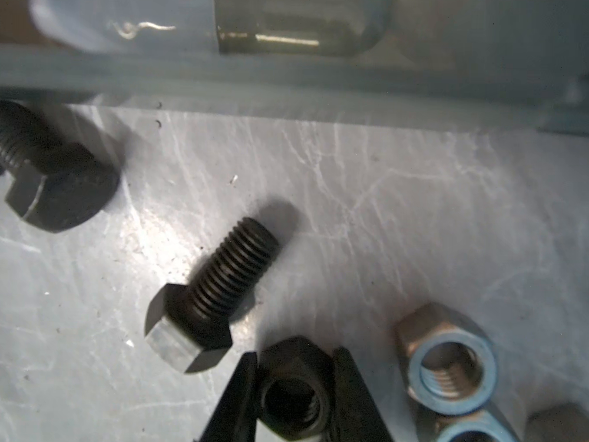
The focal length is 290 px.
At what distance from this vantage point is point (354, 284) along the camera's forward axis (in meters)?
0.095

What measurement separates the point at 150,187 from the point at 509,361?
0.413ft

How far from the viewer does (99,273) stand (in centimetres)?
10.7

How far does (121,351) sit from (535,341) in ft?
0.455

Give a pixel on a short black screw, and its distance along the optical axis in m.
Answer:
(216,293), 0.084 m

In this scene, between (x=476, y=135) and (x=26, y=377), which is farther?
(x=26, y=377)

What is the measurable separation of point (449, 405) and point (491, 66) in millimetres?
89

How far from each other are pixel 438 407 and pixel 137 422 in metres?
0.106

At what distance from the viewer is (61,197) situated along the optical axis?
0.082m

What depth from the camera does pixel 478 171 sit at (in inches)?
3.29

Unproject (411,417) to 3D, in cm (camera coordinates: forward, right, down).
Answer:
(10.1, 3.9, 6.0)

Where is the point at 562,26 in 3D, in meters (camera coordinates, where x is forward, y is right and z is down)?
(0.073, 0.071, -0.048)

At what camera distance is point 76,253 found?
0.107 metres

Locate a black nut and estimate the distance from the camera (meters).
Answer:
(296,396), 0.096 meters

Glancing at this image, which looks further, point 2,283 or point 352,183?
point 2,283

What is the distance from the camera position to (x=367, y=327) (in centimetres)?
9.7

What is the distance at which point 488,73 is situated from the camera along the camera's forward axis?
0.077m

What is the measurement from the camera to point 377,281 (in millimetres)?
94
